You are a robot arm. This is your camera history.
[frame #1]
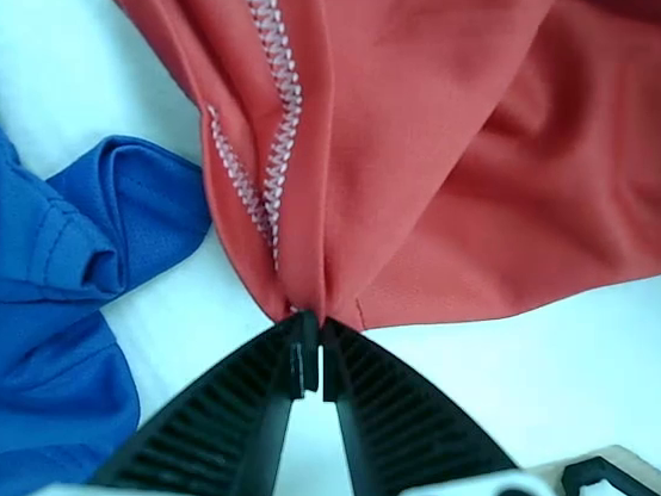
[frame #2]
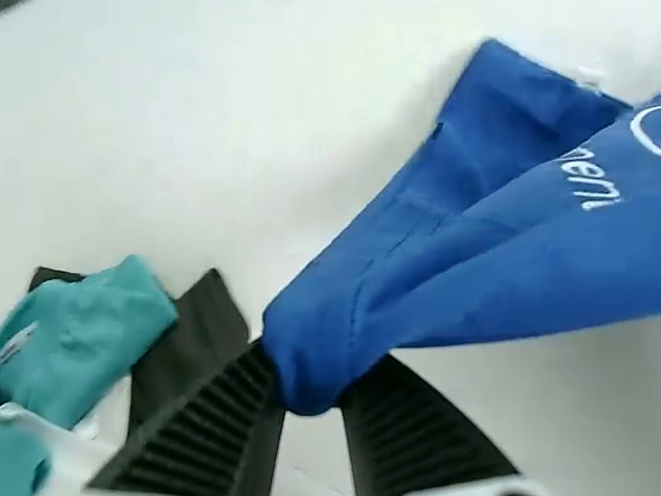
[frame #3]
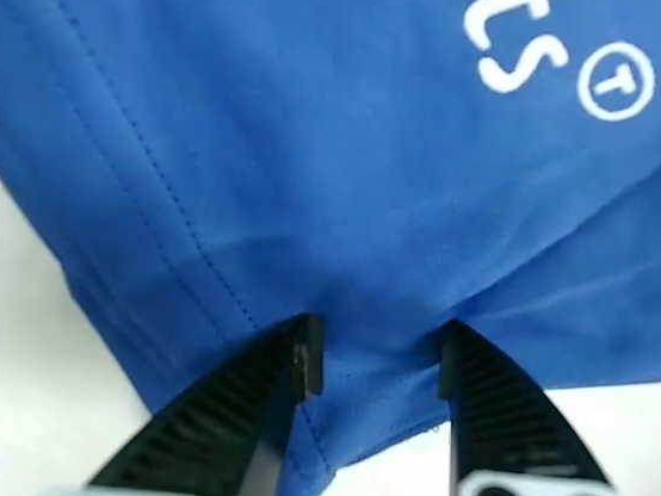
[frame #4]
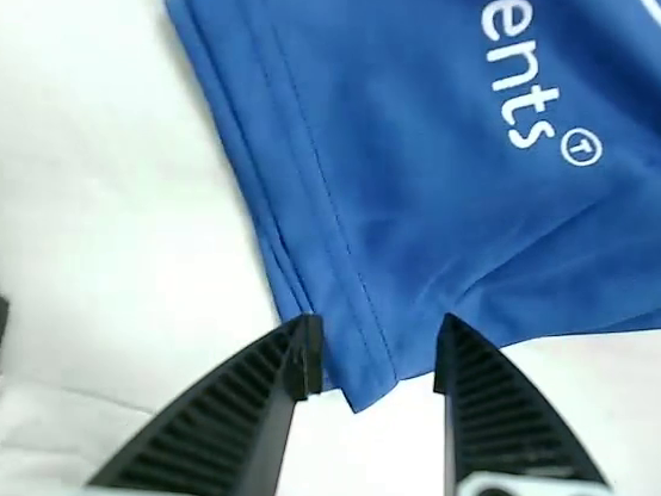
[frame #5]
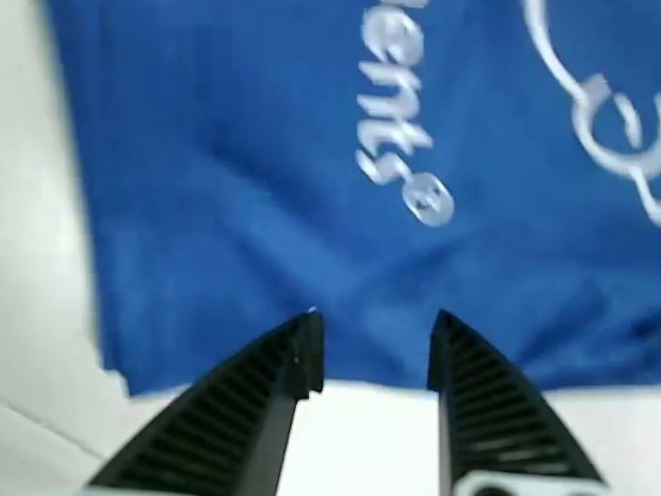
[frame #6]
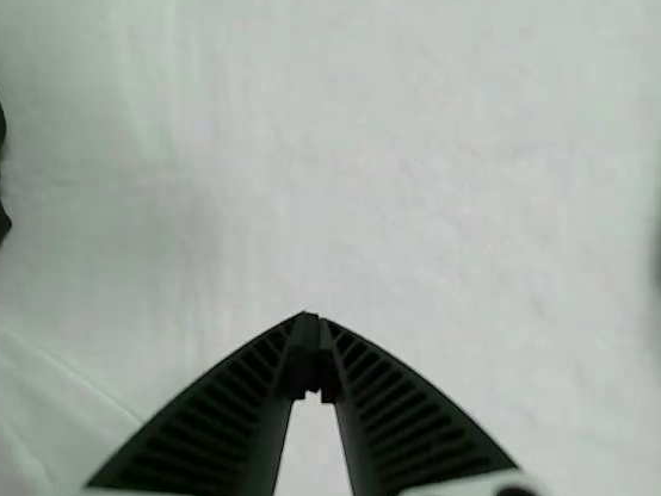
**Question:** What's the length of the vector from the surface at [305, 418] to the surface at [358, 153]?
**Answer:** 9.5 centimeters

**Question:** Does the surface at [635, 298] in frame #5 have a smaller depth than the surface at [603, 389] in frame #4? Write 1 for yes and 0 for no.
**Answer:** 1

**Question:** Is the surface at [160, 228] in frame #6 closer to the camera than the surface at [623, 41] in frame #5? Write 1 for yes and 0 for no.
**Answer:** 0

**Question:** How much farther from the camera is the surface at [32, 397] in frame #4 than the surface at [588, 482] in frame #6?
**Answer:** 3.3 centimeters

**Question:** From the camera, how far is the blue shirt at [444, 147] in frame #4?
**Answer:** 16.7 centimeters

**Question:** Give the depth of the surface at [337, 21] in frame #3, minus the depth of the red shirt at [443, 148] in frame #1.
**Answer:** -4.3 centimeters

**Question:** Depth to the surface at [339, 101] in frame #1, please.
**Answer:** 14.8 centimeters

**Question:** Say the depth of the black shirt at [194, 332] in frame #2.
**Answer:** 31.9 centimeters

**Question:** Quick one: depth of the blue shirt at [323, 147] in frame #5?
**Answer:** 15.5 centimeters

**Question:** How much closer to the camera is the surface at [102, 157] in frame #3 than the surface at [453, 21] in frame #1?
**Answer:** 3.3 centimeters

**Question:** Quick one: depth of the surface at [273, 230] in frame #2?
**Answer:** 34.9 centimeters

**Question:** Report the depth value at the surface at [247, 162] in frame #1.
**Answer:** 15.1 centimeters

